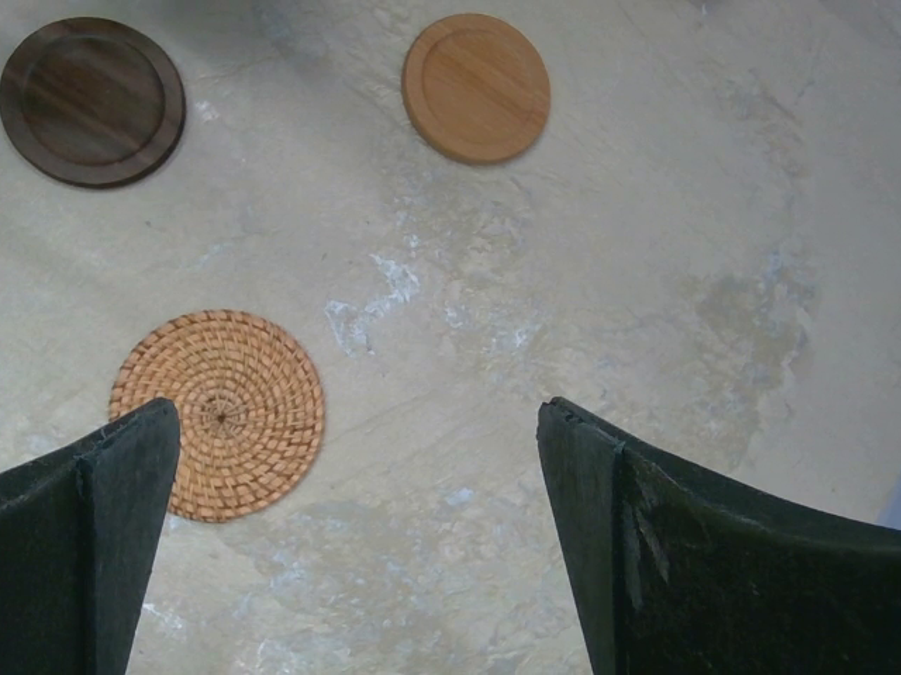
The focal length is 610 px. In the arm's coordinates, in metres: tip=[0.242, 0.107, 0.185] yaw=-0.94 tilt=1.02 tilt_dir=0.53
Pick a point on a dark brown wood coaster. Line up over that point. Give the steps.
Dark brown wood coaster: pixel (90, 94)
Going straight down, the gripper lands at: (304, 415)
Error right in the image ≈ -0.113 m
Error up in the image ≈ 0.162 m
Image right, in the arm's axes = (cos(yaw), sin(yaw)) = (cos(-0.94), sin(-0.94)) = (0.590, -0.808)
Image up, in the arm's axes = (-sin(yaw), cos(yaw)) = (0.808, 0.590)
Move = error right × image right + error up × image up = -0.113 × (0.590, -0.808) + 0.162 × (0.808, 0.590) = (0.064, 0.187) m
Target = tip + move = (0.242, 0.107) + (0.064, 0.187) = (0.306, 0.294) m
Distance to move = √(0.064² + 0.187²) = 0.198 m
Lined up already (within 0.02 m)? 0.198 ≥ 0.02, so no
